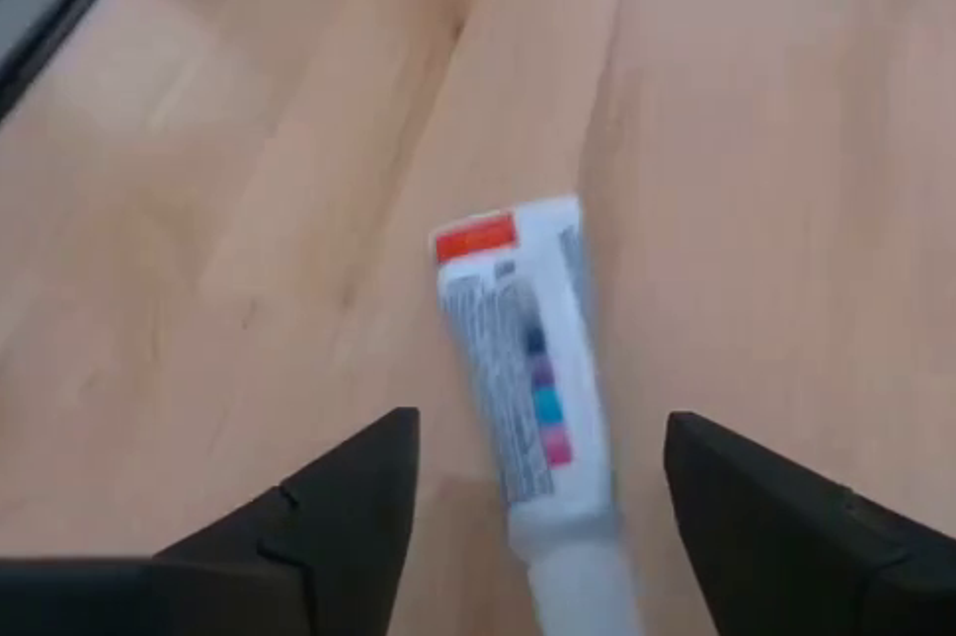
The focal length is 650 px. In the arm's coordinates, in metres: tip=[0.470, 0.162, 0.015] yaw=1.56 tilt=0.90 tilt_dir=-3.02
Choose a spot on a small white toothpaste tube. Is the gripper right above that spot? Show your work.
Small white toothpaste tube: pixel (554, 445)
Where the gripper would land: (558, 442)
Error right in the image ≈ -0.001 m
Error up in the image ≈ 0.000 m
Image right, in the arm's axes = (cos(yaw), sin(yaw)) = (cos(1.56), sin(1.56)) = (0.011, 1.000)
Image up, in the arm's axes = (-sin(yaw), cos(yaw)) = (-1.000, 0.011)
Move = error right · image right + error up · image up = -0.001 · (0.011, 1.000) + 0.000 · (-1.000, 0.011) = (0.000, -0.001) m
Goal = tip + move = (0.470, 0.162) + (0.000, -0.001) = (0.470, 0.161) m
Length of the move = √(0.000² + (-0.001)²) = 0.001 m
Lined up (within 0.02 m)? 0.001 < 0.02, so yes
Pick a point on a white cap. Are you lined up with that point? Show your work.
White cap: pixel (581, 575)
Where the gripper would land: (558, 442)
Error right in the image ≈ 0.002 m
Error up in the image ≈ -0.019 m
Image right, in the arm's axes = (cos(yaw), sin(yaw)) = (cos(1.56), sin(1.56)) = (0.011, 1.000)
Image up, in the arm's axes = (-sin(yaw), cos(yaw)) = (-1.000, 0.011)
Move = error right · image right + error up · image up = 0.002 · (0.011, 1.000) + (-0.019) · (-1.000, 0.011) = (0.019, 0.002) m
Goal = tip + move = (0.470, 0.162) + (0.019, 0.002) = (0.489, 0.164) m
Length of the move = √(0.019² + 0.002²) = 0.019 m
Lined up (within 0.02 m)? 0.019 < 0.02, so yes
